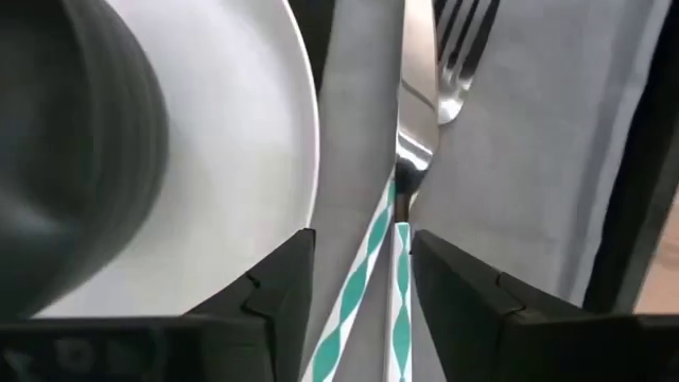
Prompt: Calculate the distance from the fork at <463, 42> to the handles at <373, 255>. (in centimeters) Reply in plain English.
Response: Between the fork at <463, 42> and the handles at <373, 255>, the distance is 9.9 cm.

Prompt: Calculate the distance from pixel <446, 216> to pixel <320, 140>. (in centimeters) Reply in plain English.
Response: Between pixel <446, 216> and pixel <320, 140>, the distance is 6.5 cm.

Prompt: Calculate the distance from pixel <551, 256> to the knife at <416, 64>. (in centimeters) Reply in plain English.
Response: Between pixel <551, 256> and the knife at <416, 64>, the distance is 9.8 cm.

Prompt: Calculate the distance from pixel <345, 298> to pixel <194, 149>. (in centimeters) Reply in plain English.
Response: Between pixel <345, 298> and pixel <194, 149>, the distance is 10.6 cm.

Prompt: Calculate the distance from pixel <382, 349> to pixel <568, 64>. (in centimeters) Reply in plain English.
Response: Between pixel <382, 349> and pixel <568, 64>, the distance is 14.6 cm.

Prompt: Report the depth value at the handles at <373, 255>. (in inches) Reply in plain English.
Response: From where the picture was taken, the handles at <373, 255> is about 6.3 in away.

